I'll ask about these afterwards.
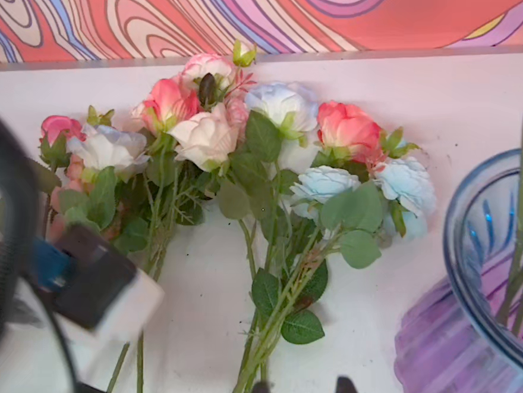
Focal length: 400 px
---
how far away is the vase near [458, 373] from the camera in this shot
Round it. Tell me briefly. 23 cm, roughly.
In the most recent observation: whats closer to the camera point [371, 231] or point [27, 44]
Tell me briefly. It's point [371, 231].
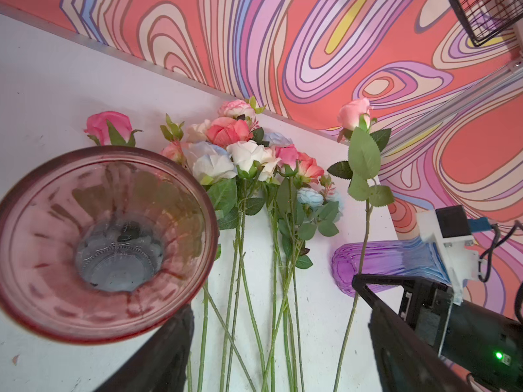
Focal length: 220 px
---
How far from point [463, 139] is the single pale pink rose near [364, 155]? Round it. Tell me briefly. 57 cm or so.
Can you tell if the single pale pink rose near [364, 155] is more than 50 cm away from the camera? Nope.
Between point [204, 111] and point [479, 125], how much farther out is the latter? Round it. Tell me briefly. by 11 cm
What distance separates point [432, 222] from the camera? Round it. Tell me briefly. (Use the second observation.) I'd estimate 22 cm.
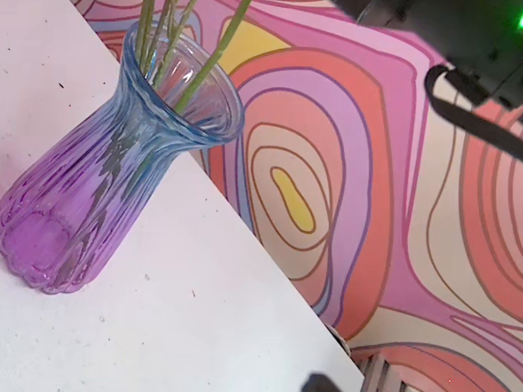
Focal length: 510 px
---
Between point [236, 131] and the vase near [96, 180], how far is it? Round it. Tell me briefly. Somewhere around 11 cm.
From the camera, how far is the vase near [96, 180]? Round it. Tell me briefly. Maybe 36 cm.
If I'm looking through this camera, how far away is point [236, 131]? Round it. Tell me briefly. Maybe 35 cm.
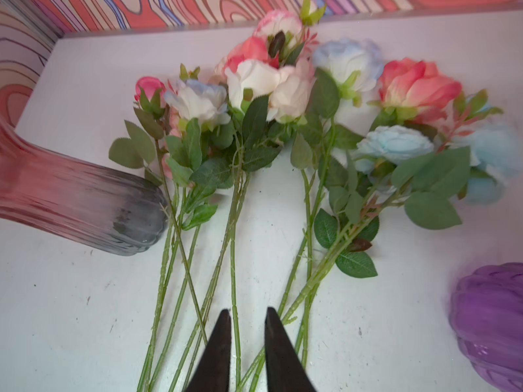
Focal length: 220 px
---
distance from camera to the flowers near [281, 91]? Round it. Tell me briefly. Close to 24 cm.
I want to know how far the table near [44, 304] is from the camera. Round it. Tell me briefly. Depth: 31 cm.
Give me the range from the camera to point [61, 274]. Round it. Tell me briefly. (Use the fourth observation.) Approximately 32 cm.
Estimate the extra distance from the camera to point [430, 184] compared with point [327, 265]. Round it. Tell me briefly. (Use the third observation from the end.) Roughly 18 cm farther from the camera.
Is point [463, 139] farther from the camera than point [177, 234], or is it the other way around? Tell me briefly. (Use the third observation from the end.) Point [463, 139] lies farther out.
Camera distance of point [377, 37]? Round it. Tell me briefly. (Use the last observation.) Roughly 34 cm.
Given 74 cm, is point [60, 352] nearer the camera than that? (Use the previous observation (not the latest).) Yep.
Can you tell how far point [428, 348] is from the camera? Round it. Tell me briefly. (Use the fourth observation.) Maybe 23 cm.
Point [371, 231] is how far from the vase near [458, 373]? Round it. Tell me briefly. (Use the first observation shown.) The distance is about 13 cm.
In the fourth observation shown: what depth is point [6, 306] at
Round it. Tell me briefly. Approximately 32 cm.
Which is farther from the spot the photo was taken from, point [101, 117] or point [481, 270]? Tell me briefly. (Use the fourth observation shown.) Point [101, 117] sits farther back.
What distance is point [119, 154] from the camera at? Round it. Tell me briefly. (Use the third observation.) It's roughly 34 cm from the lens.
